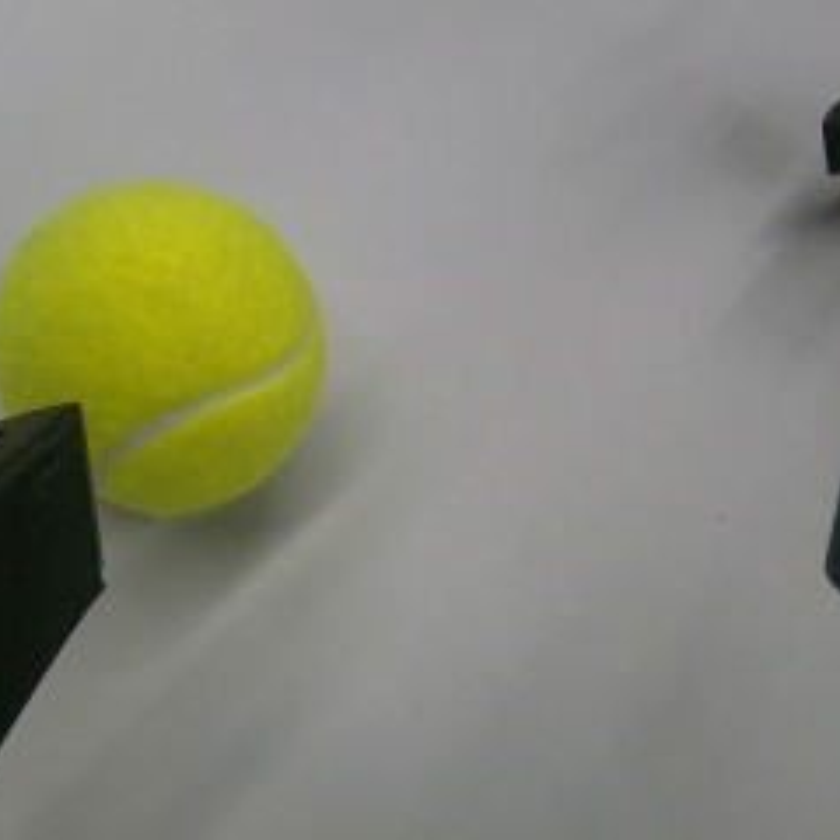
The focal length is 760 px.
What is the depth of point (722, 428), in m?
0.231
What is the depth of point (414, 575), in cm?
18.3
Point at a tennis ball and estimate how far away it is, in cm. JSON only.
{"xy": [159, 348], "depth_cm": 12.7}
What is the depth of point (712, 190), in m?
0.288
